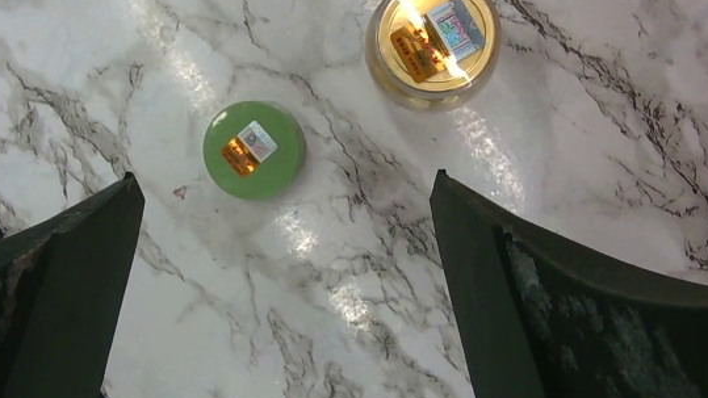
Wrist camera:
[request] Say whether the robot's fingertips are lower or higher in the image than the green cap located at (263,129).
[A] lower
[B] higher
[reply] A
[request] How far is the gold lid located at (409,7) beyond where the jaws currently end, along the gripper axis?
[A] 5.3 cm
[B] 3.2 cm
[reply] A
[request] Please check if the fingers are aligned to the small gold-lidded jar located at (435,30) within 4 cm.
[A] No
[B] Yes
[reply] A
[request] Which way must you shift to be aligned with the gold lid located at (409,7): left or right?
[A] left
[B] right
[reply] B
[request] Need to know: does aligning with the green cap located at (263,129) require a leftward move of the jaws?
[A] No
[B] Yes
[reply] B
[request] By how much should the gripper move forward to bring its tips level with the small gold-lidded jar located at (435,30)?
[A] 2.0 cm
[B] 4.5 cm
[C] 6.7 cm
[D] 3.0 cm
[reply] B
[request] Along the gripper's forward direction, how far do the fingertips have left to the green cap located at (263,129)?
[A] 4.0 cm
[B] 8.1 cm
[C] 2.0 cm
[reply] B
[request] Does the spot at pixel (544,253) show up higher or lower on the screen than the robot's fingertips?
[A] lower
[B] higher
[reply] A
